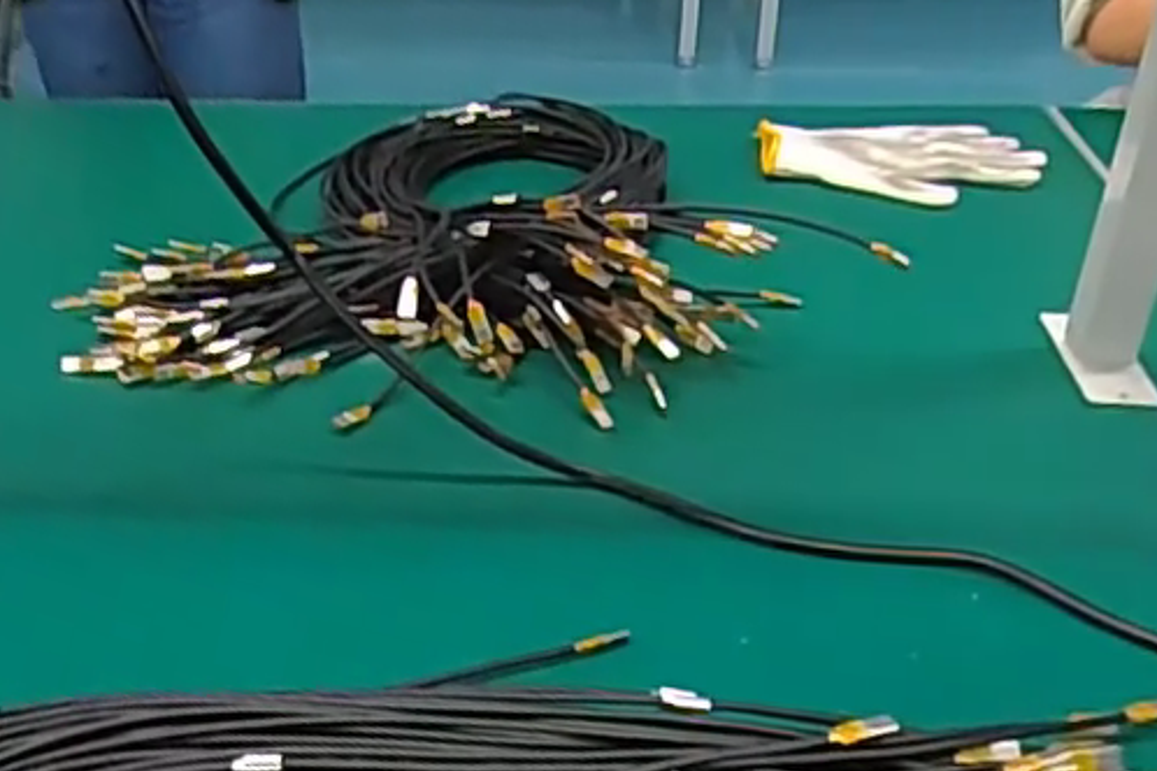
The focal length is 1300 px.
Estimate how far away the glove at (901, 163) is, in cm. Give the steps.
Opposite edges: (758, 158), (1047, 165)
Physical size ≈ 21.5 cm
Size in pixels = √((1047 − 758)² + (165 − 158)²) = 289 px
Depth = focal length × physical size ÷ size in pixels = 1300 × 21.5 ÷ 289 = 96.7 cm
